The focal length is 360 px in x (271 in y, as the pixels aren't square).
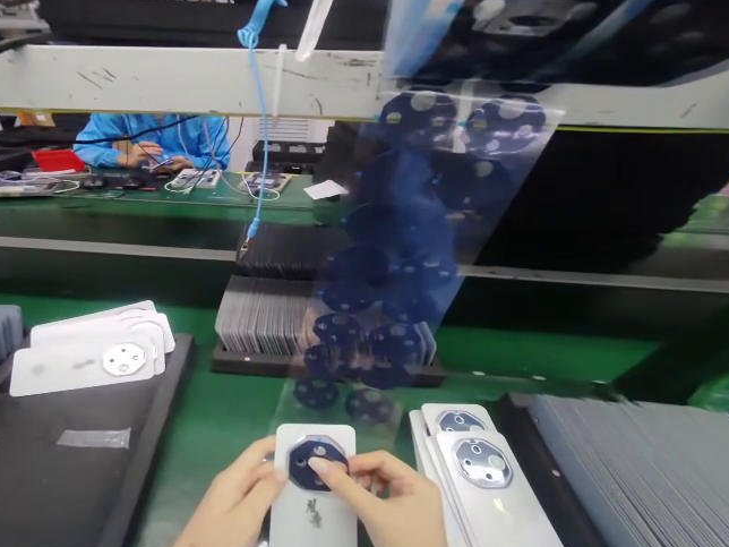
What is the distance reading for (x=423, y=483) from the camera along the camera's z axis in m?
0.32

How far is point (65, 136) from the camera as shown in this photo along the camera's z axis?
1230 millimetres

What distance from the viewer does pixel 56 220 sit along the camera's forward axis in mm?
907

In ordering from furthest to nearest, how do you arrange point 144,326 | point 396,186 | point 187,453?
point 144,326 > point 187,453 > point 396,186

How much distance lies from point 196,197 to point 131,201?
0.20m

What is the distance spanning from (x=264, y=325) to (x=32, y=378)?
0.992 feet

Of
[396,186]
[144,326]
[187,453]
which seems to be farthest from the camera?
[144,326]

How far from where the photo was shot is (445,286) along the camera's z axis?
36.3 centimetres

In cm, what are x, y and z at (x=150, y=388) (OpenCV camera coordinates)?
(-25.3, 18.5, 38.9)

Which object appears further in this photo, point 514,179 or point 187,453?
point 187,453

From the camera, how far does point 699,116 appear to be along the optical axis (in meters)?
0.31

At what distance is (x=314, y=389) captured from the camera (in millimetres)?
403

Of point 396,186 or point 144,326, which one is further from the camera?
point 144,326

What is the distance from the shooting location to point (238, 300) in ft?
1.62

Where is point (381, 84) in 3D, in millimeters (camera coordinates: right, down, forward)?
(9, -169, 253)

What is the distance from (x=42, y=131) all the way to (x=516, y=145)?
1.85 meters

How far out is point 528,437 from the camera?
469 millimetres

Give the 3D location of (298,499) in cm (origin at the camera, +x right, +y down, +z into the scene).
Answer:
(-5.6, 24.9, 30.4)

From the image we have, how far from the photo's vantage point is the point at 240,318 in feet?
1.50

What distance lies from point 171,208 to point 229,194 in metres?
0.19

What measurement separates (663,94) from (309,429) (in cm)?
41.4

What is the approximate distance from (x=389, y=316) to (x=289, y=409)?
18.4cm
